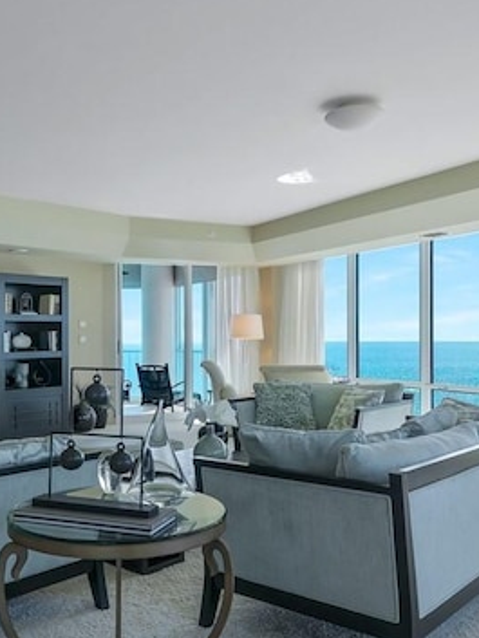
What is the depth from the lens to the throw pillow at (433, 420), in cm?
303.6
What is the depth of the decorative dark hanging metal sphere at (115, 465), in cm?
223.0
